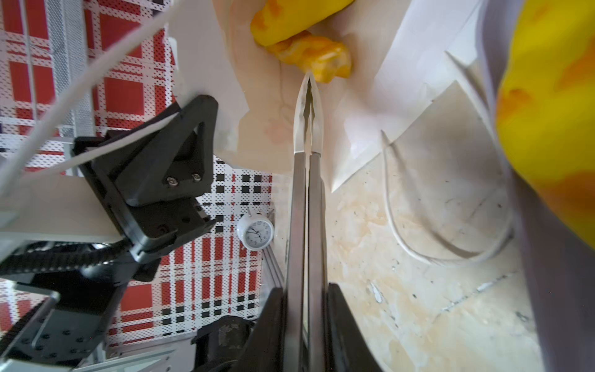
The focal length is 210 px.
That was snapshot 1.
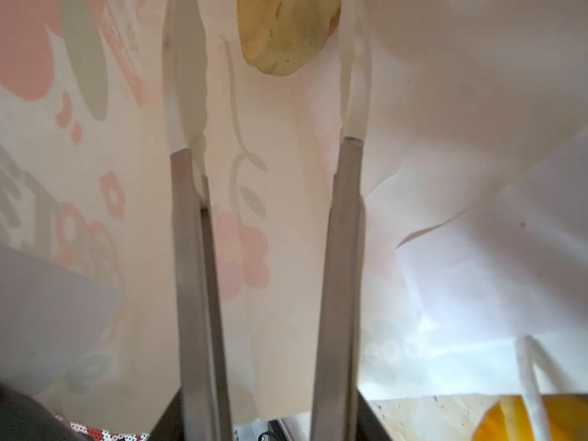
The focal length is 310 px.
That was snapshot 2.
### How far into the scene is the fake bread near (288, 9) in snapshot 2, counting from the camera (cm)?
About 14.7 cm from the camera.

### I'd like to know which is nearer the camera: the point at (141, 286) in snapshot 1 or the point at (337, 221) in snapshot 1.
The point at (337, 221) in snapshot 1, by the look of it.

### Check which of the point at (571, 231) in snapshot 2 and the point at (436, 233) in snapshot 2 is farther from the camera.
The point at (436, 233) in snapshot 2, by depth.

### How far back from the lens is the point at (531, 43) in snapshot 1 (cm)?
Around 7.1 cm.

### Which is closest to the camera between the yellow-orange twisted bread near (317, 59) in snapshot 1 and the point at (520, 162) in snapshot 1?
It's the point at (520, 162) in snapshot 1.

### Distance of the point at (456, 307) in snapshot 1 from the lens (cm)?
About 12.1 cm from the camera.

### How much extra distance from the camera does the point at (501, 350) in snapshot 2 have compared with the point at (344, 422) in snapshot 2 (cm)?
6.8 cm.

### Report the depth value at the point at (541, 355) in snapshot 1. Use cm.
I'd estimate 8.6 cm.

